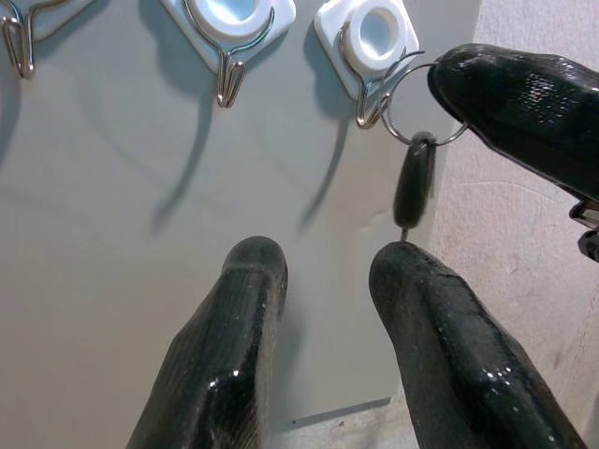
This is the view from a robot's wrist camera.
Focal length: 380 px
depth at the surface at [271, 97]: 0.159 metres.
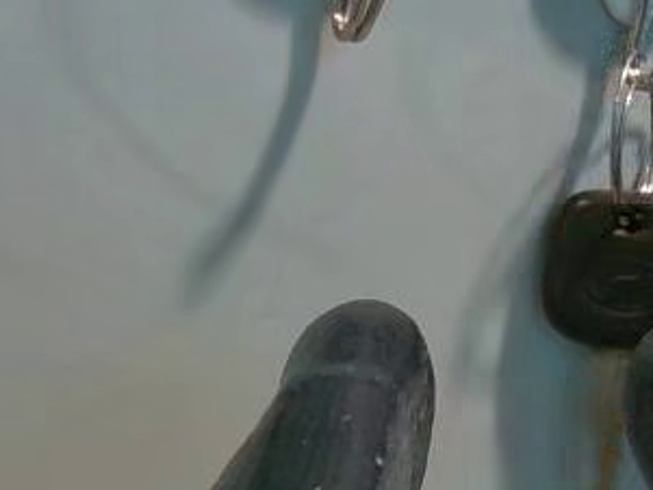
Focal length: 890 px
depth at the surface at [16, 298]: 0.158 metres.
